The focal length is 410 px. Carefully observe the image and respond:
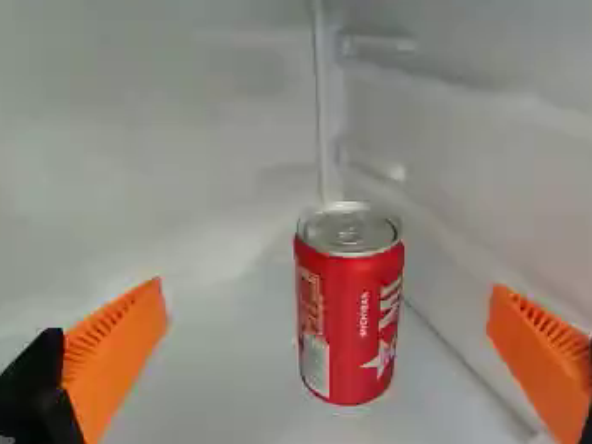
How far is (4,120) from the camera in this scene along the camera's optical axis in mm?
271

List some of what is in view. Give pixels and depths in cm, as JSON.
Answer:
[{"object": "small red can", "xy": [348, 313], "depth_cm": 20.1}]

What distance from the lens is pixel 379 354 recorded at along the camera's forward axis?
217 millimetres

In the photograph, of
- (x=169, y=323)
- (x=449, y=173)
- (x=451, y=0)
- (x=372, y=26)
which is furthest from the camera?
(x=169, y=323)

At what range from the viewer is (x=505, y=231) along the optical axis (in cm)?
19.8

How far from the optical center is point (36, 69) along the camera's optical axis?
26.6 cm

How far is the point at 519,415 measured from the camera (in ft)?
0.71

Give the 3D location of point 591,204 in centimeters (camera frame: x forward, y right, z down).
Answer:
(15.2, 11.8, -0.7)

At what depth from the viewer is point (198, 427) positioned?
247mm

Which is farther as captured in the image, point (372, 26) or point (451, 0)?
point (372, 26)

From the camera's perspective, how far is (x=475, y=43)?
0.623ft

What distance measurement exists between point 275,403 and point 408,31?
240mm

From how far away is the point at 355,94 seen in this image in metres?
0.31

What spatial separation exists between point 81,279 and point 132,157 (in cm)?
10.1

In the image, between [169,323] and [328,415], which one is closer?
[328,415]

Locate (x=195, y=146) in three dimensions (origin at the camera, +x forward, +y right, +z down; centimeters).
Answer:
(31.7, -7.6, -5.8)

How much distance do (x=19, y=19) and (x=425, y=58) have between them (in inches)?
9.63

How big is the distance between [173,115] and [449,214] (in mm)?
207
